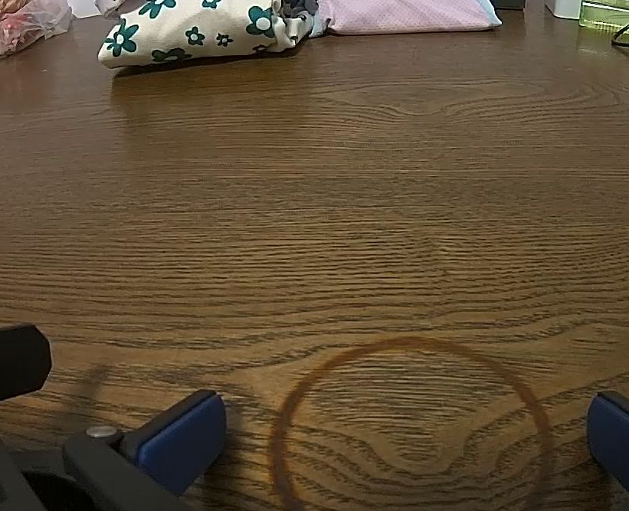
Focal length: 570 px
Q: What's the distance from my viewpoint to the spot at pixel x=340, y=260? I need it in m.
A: Around 0.219m
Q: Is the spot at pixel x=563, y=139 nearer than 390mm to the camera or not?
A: Yes
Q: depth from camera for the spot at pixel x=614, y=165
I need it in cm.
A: Around 25.8cm
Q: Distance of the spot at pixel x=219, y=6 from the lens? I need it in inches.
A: Around 15.3in
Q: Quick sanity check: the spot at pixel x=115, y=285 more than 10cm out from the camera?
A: Yes
